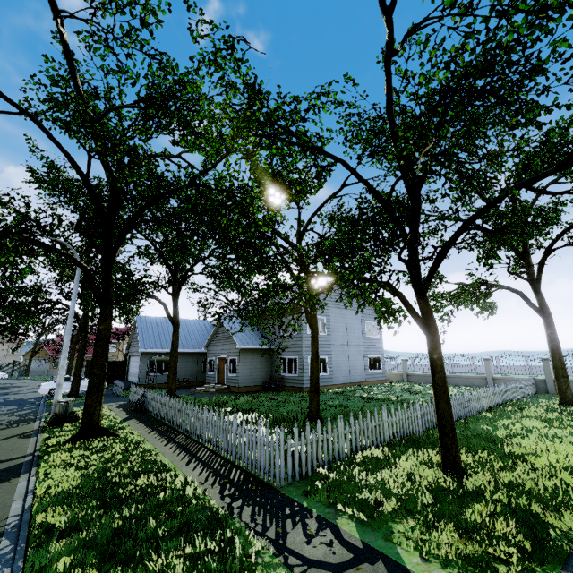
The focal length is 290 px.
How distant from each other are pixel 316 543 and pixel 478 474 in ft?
14.1

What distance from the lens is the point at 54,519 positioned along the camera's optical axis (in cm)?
496

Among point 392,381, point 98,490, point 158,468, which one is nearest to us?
point 98,490

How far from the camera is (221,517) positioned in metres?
5.00

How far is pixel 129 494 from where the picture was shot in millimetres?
5648

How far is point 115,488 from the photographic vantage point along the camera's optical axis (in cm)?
593

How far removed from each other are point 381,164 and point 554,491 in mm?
13175

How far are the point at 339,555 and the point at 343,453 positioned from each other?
3482 millimetres

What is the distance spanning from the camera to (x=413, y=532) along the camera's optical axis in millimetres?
4562

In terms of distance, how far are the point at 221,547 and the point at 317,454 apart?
3.82 m

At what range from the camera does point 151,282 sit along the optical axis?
75.6 ft

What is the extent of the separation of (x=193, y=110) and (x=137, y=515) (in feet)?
39.7

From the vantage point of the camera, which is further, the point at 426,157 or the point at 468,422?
the point at 468,422

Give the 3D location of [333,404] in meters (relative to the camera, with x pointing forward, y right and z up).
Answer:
(15.38, 2.52, -6.32)

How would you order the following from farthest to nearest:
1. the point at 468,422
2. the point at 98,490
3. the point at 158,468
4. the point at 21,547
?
the point at 468,422 > the point at 158,468 > the point at 98,490 > the point at 21,547

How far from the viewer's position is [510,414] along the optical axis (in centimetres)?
1218

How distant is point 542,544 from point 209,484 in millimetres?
5816

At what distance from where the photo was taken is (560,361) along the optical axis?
15000 mm

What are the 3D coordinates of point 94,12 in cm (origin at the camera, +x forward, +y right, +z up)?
(728, -488, 695)

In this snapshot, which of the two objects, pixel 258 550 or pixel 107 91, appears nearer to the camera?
pixel 258 550

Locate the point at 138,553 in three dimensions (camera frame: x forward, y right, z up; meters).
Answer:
(3.97, -2.05, -3.70)

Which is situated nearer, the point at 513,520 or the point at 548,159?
the point at 513,520

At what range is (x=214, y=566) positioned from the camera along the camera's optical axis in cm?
367
